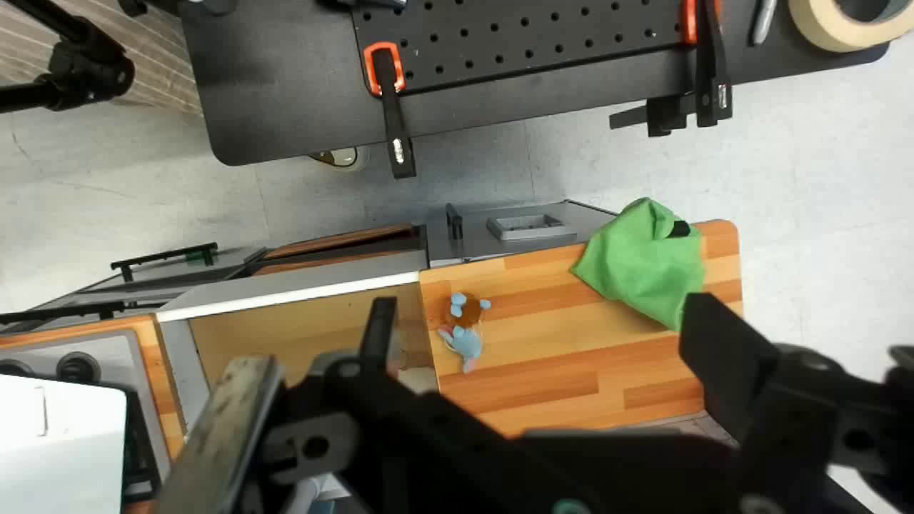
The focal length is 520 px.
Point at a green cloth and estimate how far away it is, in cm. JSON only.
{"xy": [639, 265], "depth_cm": 59.7}
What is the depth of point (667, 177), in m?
1.225
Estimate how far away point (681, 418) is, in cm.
67.0
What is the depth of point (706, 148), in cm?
121.3
